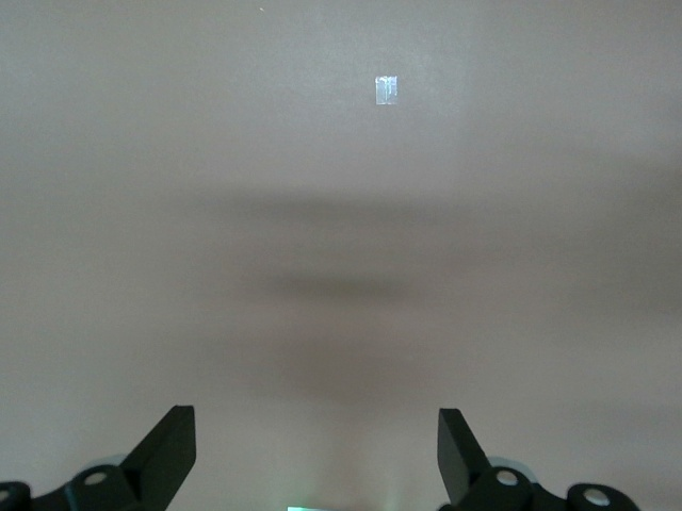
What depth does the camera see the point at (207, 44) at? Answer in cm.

Its depth is about 46.3 cm.

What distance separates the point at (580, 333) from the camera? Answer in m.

About 0.549 m.

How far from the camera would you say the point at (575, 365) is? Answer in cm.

About 56.1 cm.

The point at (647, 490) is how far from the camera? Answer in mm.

Looks like 611 mm.

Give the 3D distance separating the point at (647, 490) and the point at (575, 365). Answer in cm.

I'd say 24.4 cm.

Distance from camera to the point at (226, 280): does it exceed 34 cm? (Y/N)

Y

